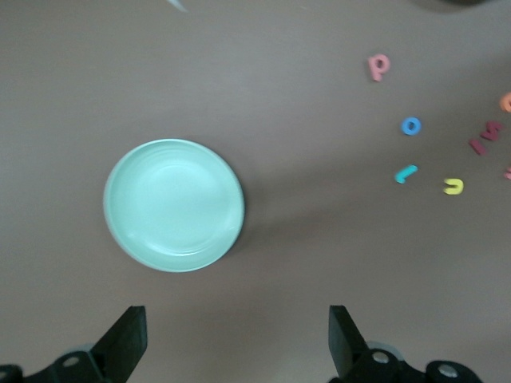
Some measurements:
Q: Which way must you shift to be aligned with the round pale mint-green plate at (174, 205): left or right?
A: Hmm, left.
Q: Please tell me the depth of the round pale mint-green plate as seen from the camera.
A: Roughly 46 centimeters from the viewpoint.
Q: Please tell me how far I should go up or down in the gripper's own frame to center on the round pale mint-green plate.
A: 2 centimeters up.
